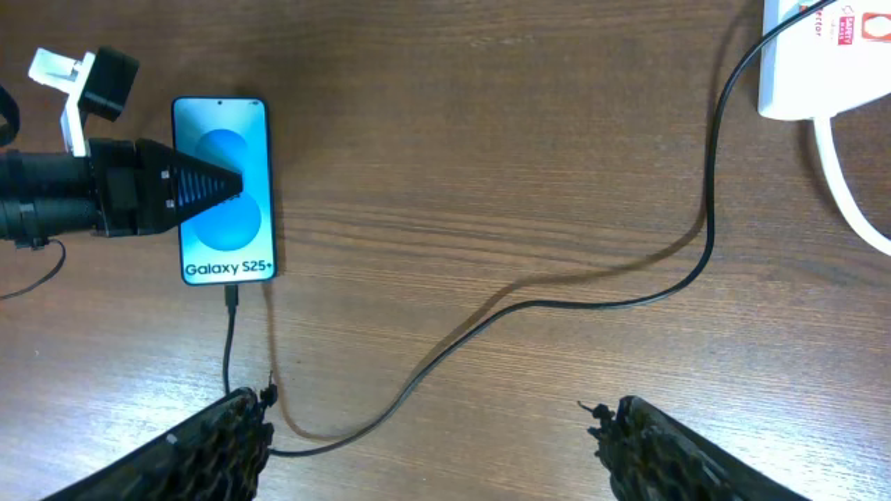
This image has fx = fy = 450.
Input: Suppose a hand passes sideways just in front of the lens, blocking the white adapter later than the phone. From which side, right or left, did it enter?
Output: Left.
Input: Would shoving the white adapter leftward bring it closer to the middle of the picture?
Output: Yes.
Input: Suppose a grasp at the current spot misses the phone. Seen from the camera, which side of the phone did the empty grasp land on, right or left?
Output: Right.
